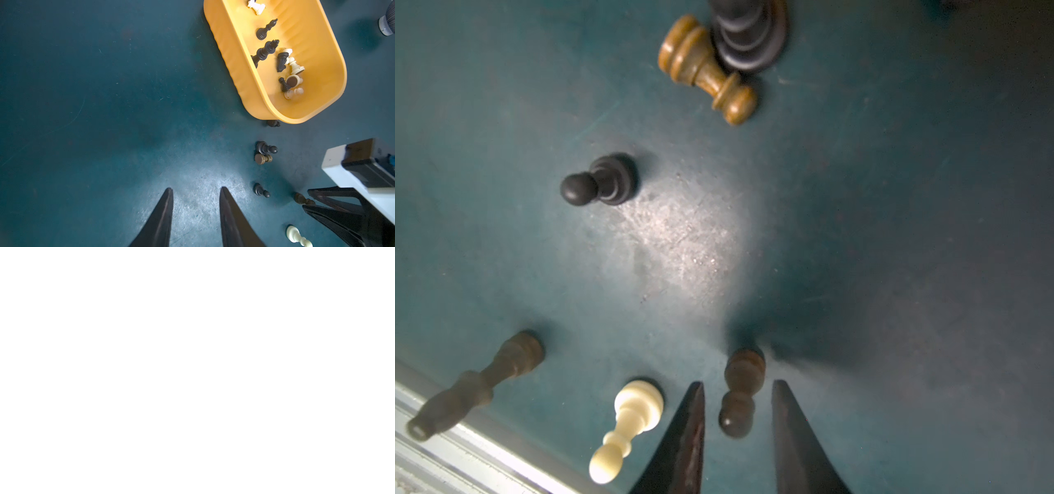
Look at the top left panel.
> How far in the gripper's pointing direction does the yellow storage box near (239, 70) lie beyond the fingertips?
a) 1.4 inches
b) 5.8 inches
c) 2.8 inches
b
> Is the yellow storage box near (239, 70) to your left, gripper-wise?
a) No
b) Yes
a
